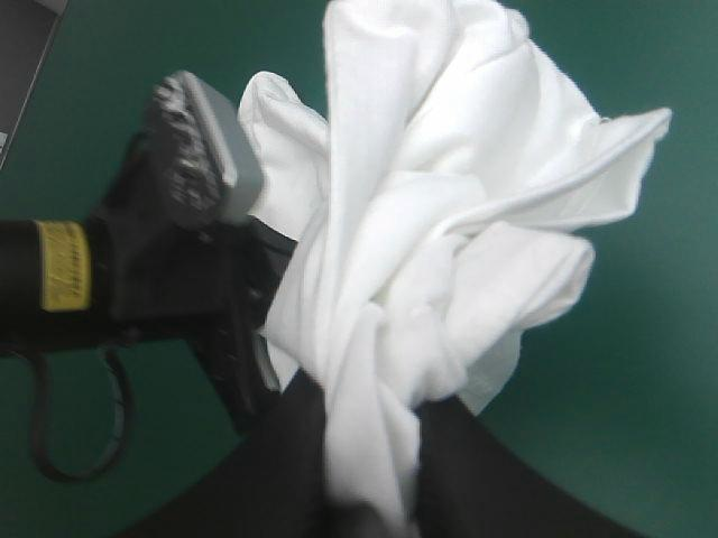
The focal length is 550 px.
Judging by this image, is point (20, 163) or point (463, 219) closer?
point (463, 219)

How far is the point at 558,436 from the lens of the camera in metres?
0.305

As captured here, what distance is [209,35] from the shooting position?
546 mm

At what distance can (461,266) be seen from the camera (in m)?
0.115

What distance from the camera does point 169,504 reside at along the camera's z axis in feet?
0.218

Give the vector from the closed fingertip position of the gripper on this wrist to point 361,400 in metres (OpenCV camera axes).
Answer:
(-0.001, -0.007, -0.035)

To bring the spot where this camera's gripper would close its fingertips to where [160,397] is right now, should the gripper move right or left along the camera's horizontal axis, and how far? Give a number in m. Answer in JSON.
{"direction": "left", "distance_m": 0.161}

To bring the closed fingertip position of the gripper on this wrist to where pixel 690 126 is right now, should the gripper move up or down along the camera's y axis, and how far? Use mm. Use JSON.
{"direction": "up", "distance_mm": 97}

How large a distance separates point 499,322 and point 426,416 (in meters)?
0.028

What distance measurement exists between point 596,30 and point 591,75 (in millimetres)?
31

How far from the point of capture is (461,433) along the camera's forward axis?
84mm

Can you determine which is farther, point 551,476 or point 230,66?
point 230,66

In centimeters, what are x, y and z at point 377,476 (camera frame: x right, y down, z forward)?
(0.3, 3.6, 8.5)

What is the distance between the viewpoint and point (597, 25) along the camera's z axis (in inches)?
13.95

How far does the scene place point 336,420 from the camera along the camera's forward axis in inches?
3.47

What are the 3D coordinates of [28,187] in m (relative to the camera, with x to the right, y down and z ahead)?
(-0.377, -0.063, 0.639)

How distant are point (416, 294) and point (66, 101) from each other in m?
0.665

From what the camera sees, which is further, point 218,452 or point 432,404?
point 218,452

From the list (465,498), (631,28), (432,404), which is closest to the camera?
(465,498)

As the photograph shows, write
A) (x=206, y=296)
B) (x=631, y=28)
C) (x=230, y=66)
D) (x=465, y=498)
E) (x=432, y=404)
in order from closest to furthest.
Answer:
(x=465, y=498) → (x=432, y=404) → (x=206, y=296) → (x=631, y=28) → (x=230, y=66)

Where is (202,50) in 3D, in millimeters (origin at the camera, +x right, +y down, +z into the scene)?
(-152, -188, 544)

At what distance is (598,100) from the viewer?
1.122 feet

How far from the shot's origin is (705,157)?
304 mm

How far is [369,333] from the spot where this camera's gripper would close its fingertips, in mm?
34

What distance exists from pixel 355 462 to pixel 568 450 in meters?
0.255

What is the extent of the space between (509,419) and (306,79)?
0.309m
